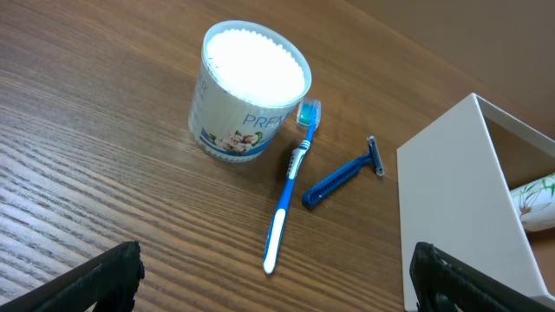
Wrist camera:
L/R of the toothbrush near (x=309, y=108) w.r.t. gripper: right
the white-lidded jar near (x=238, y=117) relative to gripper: 27 mm to the left, 12 mm up and 113 mm forward
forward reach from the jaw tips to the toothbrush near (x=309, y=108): 227 mm
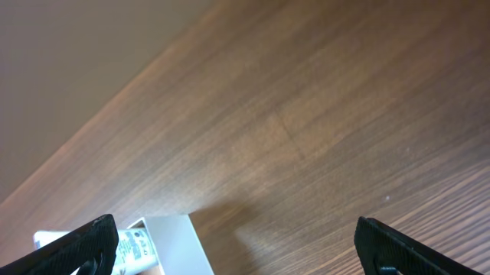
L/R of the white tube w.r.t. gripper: left
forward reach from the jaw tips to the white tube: 133 mm
